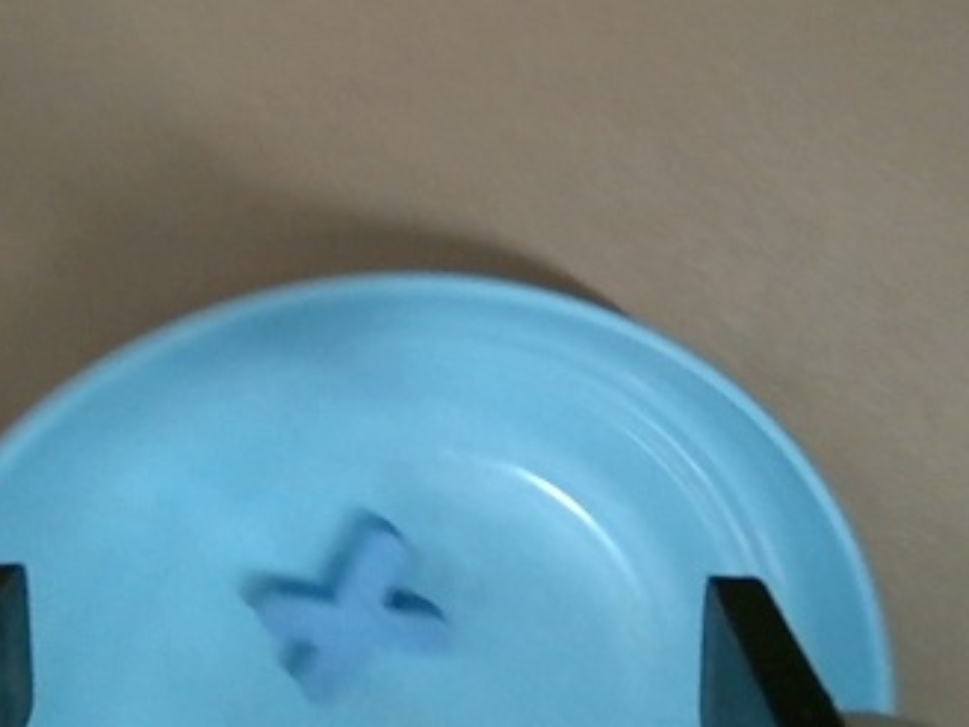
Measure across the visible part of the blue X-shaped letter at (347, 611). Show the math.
Real span ≈ 2.9 cm
Edge pixels: (278, 651), (406, 578)
Span in pixels = √((406 - 278)² + (651 - 578)²) = 147 px
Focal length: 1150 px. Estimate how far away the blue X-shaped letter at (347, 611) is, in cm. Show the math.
Depth = focal length × real span / span in pixels = 1150 × 2.9 / 147 = 22.7 cm
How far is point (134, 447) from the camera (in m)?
0.211
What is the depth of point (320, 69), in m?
0.221
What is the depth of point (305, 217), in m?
0.224
